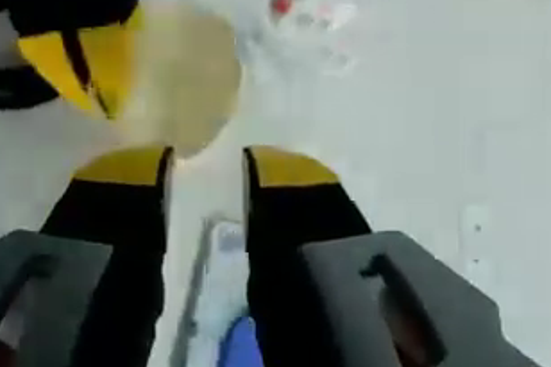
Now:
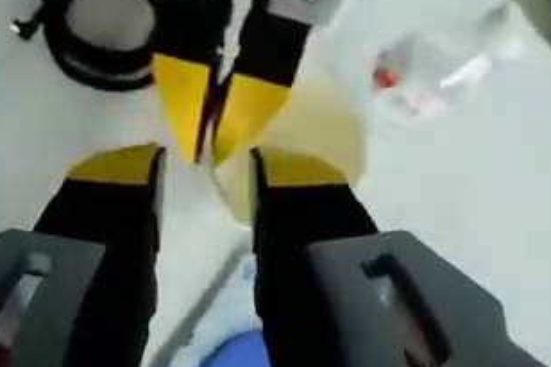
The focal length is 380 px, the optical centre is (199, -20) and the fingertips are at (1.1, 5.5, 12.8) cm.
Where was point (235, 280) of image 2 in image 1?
[217, 250]
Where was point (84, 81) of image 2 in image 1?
[5, 105]
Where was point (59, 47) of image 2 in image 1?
out of view
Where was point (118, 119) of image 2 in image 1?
[49, 128]
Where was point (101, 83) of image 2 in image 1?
[19, 102]
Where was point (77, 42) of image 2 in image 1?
out of view
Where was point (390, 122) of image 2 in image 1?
[304, 44]
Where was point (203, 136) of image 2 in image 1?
[91, 97]
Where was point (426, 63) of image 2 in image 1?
out of view
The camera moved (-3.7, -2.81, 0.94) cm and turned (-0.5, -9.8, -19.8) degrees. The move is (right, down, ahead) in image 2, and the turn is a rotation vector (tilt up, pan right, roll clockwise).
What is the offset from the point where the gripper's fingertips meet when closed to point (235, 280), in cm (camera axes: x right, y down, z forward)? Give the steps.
Same point in image 1: (217, 250)
Lens distortion: too large to triangulate
Estimated depth: about 19.4 cm
Right of the camera: about 2.3 cm
Down from the camera: about 19.9 cm
Offset = (right, down, depth) - fingertips = (2.3, 19.9, 19.4) - (1.1, 5.5, 12.8) = (1.2, 14.4, 6.6) cm
If I closed now, would that point be between the fingertips? no
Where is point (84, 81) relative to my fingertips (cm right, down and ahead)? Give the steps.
Same point in image 1: (5, 105)
Lens distortion: large, but it has little effect on this depth
Corrected for the turn = (5, 105) rotated by (0.5, 9.8, 19.8) degrees = (53, 35)
Parallax in y = 35 - 81 = -46 px
Pixels from centre = 35 - (-20) = 55 px
Depth = (focal length * move down - pixels from centre * move ahead) / parallax = (380 * (-2.81) - 55 * 0.94) / (-46) = (-1067.8 - 51.7) / (-46) = -1119.5 / (-46) = 24.3 cm
Right of the camera: about -7.8 cm
Down from the camera: about 6.8 cm
Offset = (right, down, depth) - fingertips = (-7.8, 6.8, 24.3) - (1.1, 5.5, 12.8) = (-8.9, 1.3, 11.5) cm
If I closed now, would that point be between the fingertips? no
